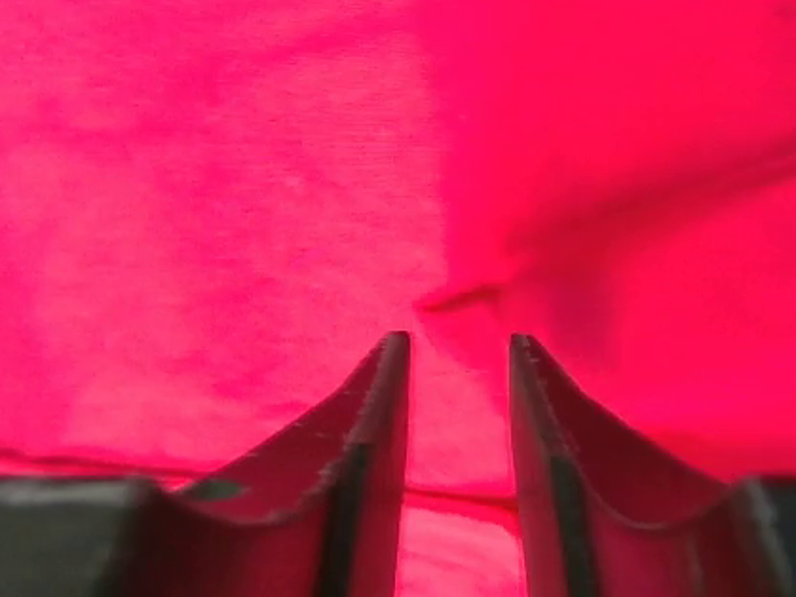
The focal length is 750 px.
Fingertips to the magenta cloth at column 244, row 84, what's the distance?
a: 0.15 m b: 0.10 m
b
